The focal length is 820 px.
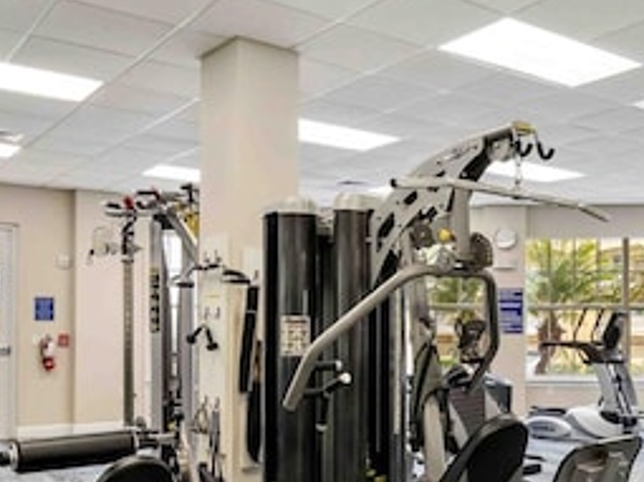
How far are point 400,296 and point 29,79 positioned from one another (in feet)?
10.2

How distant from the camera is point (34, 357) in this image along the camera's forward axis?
8971mm

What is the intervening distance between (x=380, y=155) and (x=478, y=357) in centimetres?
441

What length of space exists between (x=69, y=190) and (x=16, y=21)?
16.7 feet

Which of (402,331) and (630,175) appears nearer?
(402,331)

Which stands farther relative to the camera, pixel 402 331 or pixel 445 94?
pixel 445 94

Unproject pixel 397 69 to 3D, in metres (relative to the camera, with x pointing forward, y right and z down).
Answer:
(4.88, 0.46, -0.98)

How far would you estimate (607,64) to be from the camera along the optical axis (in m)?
4.71

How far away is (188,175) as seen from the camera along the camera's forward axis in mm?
8304

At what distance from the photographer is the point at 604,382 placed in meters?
7.33

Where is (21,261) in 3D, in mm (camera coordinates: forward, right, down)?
(9009, -3093, 259)

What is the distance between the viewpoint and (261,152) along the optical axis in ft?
14.7

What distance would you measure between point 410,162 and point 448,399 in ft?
15.1

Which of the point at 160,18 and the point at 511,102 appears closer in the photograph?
the point at 160,18

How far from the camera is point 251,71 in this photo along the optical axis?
450 cm

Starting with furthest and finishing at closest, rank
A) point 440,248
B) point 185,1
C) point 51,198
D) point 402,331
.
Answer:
point 51,198 > point 185,1 > point 402,331 > point 440,248

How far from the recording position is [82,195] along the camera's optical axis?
9285 millimetres

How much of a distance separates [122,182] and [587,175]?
4707mm

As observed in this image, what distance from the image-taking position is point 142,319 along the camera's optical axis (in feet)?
29.7

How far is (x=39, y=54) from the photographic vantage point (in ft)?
16.0

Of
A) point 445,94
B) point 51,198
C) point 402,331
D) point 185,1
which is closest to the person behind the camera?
point 402,331

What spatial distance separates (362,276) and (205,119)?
5.60 feet

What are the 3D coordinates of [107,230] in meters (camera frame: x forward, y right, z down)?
(4.95, -1.22, -0.03)
